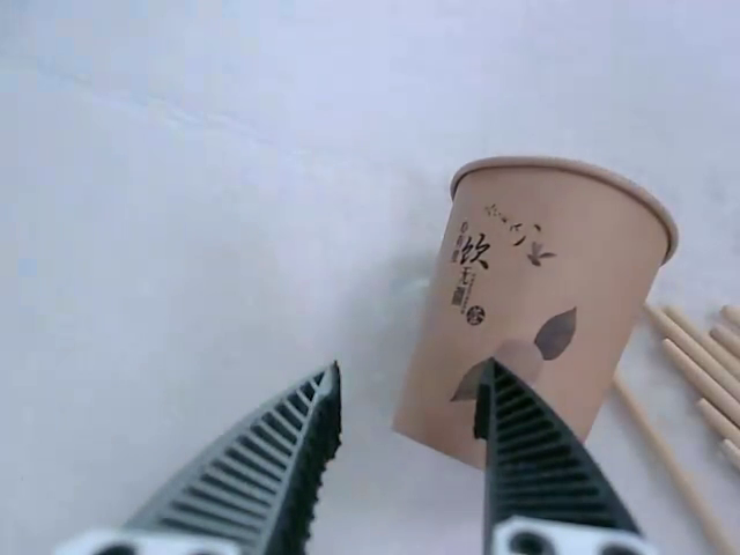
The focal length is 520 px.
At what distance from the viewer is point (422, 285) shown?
7.60 inches

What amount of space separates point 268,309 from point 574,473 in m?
0.126

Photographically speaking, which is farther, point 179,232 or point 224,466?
point 179,232

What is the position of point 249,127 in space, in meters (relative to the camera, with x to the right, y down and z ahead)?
(-0.047, -0.063, 0.231)

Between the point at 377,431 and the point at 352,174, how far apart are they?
0.334ft

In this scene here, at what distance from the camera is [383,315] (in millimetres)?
191

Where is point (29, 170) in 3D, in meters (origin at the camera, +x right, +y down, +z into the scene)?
(-0.147, -0.045, 0.237)

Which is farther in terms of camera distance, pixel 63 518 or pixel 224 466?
pixel 63 518

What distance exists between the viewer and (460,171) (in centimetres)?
16.4

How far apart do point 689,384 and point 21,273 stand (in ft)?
0.826

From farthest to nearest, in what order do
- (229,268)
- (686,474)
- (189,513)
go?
(229,268), (686,474), (189,513)

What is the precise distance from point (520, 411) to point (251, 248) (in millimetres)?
127

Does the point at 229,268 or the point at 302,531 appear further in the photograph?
the point at 229,268

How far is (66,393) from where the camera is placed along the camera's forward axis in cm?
19.5

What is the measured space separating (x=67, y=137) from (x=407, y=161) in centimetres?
15.6

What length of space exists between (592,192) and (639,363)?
0.225 feet

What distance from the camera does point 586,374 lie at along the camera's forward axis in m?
0.142

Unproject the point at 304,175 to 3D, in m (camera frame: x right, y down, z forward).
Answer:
(-0.022, -0.040, 0.218)

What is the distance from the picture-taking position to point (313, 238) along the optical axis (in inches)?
8.10

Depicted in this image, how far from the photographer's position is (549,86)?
0.719 feet

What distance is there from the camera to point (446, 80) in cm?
22.7

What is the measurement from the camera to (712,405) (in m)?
0.166

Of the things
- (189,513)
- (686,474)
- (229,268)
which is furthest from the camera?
(229,268)
